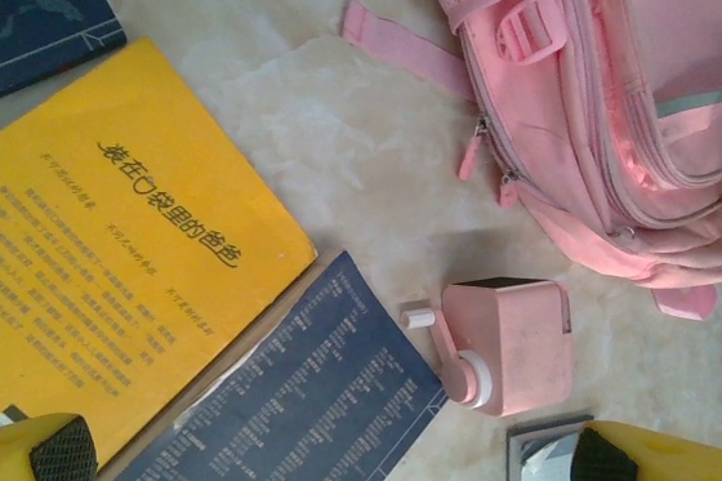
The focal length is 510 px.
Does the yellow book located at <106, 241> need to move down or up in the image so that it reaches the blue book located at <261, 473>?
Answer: down
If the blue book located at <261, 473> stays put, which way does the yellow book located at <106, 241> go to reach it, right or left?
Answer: right
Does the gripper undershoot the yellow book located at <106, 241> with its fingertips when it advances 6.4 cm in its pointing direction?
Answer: yes
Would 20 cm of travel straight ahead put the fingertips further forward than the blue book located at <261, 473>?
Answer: yes
